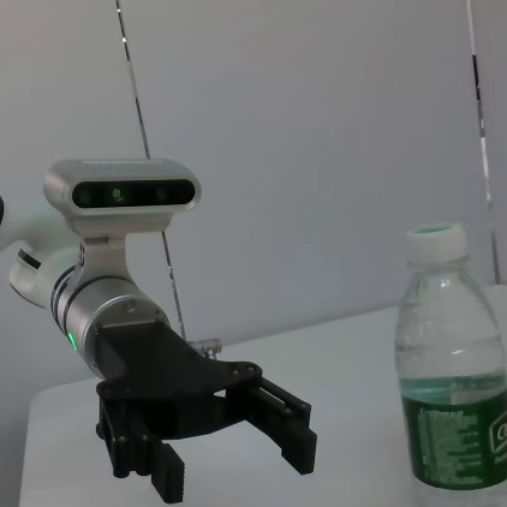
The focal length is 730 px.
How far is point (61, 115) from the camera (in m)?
0.85
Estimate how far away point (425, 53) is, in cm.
88.6
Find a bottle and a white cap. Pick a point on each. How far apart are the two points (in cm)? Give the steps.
Bottle: pixel (449, 353), depth ≈ 41.0 cm
White cap: pixel (436, 243), depth ≈ 40.9 cm
Difference across the image ≈ 6.2 cm
Depth difference = 41.0 − 40.9 = 0.1 cm
Distance = √(difference across the image² + depth difference²) = √(6.2² + 0.1²) = 6.2 cm
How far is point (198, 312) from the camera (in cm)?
91.9
